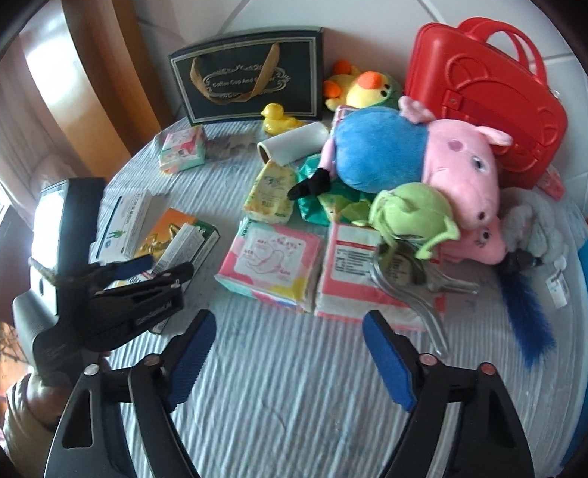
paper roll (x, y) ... (x=294, y=141)
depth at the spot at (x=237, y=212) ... 30 centimeters
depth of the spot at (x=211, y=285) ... 25 centimeters
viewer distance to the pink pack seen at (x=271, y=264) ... 20 centimeters
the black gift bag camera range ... 30 centimeters
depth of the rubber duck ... 34 centimeters
